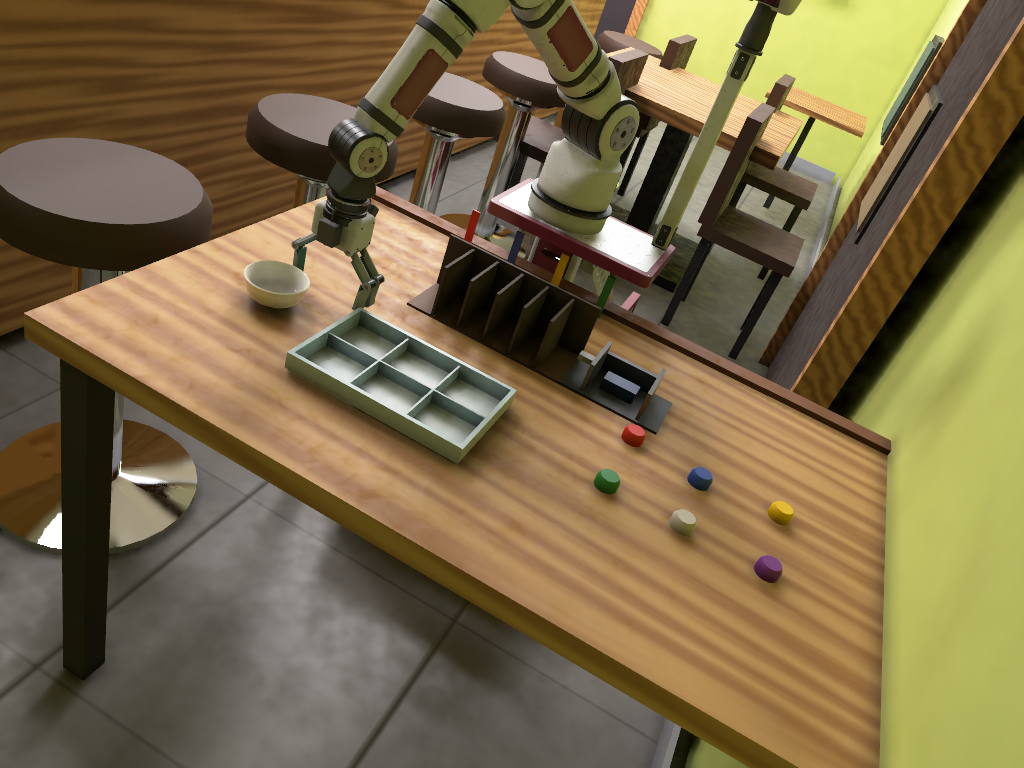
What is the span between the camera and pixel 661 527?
44.19 inches

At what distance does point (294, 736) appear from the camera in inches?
61.15

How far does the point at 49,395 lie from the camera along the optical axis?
2.069 metres

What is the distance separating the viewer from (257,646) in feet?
5.518

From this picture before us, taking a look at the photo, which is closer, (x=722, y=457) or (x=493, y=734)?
(x=722, y=457)

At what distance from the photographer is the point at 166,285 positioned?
4.014 feet

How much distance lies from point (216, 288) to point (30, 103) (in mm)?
1017

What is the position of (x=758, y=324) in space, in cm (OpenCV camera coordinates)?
(117.1, -28.3, 381.4)

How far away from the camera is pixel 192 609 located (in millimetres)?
1704

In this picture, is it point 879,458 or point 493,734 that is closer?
point 879,458

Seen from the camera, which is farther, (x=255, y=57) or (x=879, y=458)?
(x=255, y=57)

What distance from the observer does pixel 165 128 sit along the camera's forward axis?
2.280 metres

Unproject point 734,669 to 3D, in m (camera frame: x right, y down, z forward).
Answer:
(0.264, 0.339, 0.953)

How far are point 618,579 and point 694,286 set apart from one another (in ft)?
10.222

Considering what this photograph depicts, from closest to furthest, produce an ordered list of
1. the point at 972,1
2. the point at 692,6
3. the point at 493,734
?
the point at 493,734
the point at 972,1
the point at 692,6

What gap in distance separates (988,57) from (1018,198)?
2.392 ft

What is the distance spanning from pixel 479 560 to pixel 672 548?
0.941 feet

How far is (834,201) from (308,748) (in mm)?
5771

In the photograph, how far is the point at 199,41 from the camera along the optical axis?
7.345 feet

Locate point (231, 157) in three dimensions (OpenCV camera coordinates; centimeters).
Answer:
(-91.0, -73.5, 260.5)

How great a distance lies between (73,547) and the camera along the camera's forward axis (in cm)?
132.6

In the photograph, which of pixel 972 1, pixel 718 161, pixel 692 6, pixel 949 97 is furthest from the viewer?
pixel 692 6

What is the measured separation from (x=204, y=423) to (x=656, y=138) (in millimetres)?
5516
